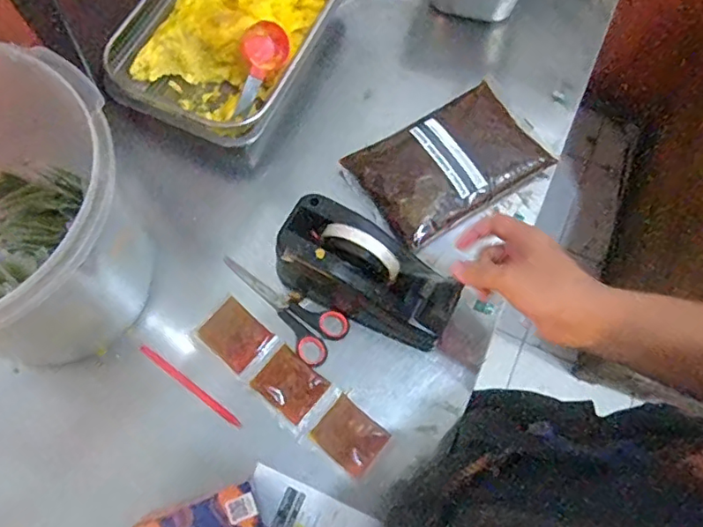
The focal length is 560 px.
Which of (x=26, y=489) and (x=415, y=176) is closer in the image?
(x=415, y=176)

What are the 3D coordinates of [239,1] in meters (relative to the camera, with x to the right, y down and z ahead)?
(-0.137, -0.321, 0.678)

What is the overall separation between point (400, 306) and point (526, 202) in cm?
22.8

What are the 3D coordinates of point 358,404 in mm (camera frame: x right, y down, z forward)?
(8, 150, 591)

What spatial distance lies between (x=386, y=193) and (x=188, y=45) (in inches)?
12.21

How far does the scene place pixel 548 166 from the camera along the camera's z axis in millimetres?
687

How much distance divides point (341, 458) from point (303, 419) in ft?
0.184

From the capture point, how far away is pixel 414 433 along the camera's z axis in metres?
0.578

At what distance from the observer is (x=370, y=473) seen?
563 millimetres

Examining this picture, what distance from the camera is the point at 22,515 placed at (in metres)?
0.808

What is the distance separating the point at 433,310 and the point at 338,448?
17.3cm

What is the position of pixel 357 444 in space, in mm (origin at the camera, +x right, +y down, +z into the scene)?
(6, 188, 576)

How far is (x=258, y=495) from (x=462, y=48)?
2.098 ft

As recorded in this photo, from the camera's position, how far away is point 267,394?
1.931 ft

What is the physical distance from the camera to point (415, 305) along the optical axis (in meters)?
0.563

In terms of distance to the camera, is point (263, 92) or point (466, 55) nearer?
point (263, 92)

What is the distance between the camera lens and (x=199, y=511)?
50.5cm

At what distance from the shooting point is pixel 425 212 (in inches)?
25.44

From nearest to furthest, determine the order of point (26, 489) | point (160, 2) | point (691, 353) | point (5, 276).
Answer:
point (691, 353)
point (5, 276)
point (160, 2)
point (26, 489)

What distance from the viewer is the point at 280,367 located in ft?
1.957

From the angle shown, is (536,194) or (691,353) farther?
(536,194)

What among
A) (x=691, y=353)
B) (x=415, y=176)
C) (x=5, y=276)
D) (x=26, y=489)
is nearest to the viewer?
(x=691, y=353)

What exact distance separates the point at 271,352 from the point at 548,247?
0.304 meters
